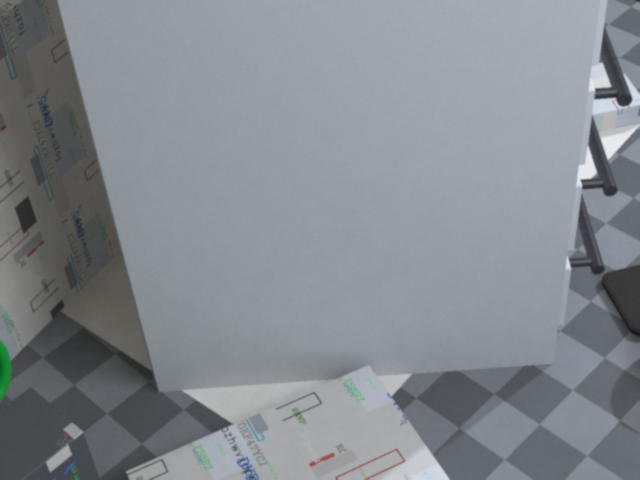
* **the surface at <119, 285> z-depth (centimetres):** 101.4
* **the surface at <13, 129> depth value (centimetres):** 86.6
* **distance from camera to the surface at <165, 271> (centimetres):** 82.9
